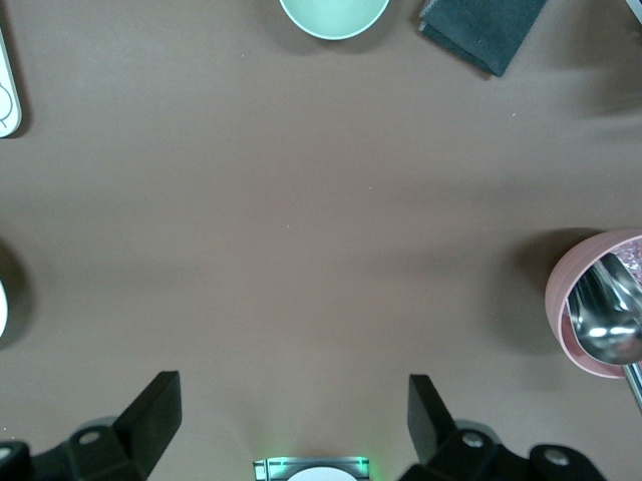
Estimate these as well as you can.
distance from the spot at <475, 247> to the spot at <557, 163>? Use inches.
Approximately 5.7in.
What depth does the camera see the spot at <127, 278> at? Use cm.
54.1cm or so.
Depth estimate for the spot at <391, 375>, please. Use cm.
60.0cm or so.
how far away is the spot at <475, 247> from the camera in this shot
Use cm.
I'd say 53.2cm.
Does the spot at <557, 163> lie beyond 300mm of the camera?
yes
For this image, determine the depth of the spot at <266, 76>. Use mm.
Around 458mm.
